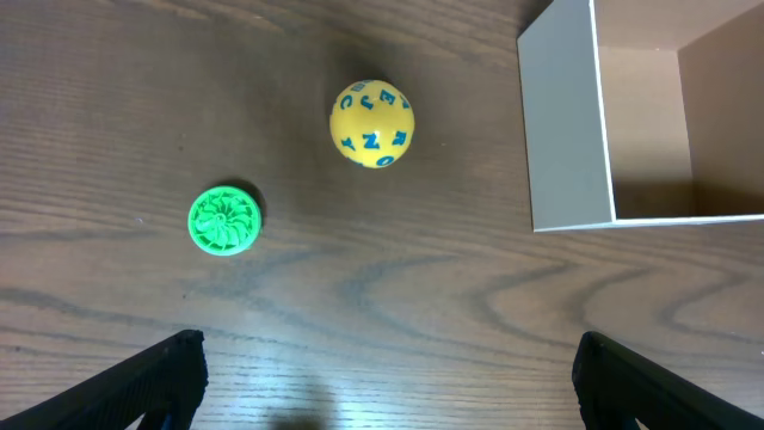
Prompt: How far does the green disc sit to either side of the jaws?
Options: 11.9 centimeters left | 11.9 centimeters right
Response: 11.9 centimeters left

Prompt: How far does the ball sit to either side of the jaws?
Response: 0.8 centimeters left

Prompt: wrist view, fingers at the ball, up or down?
Options: down | up
Response: up

